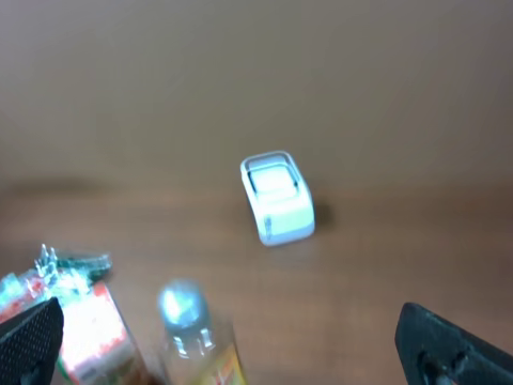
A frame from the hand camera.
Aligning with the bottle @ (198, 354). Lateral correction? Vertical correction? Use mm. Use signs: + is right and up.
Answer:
(-21, -122)
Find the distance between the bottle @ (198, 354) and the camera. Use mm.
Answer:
229
